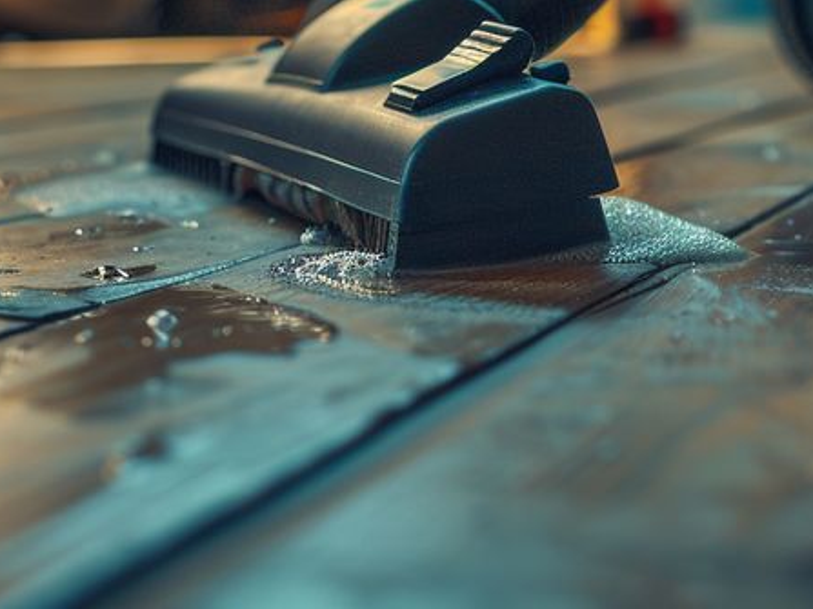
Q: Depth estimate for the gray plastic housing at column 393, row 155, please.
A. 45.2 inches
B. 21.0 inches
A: A
